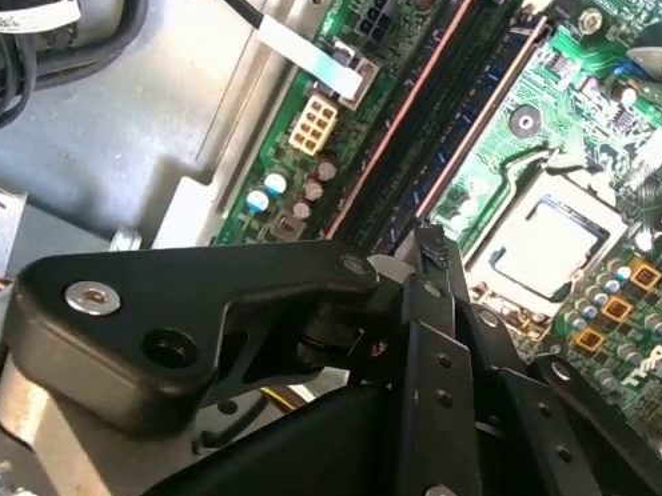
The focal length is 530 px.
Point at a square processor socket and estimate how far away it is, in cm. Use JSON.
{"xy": [557, 228], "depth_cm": 21.3}
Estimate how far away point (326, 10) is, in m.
0.18
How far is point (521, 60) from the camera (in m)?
0.16
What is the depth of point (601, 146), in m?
0.20
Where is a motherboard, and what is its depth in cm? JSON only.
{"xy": [639, 215], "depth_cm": 21.7}
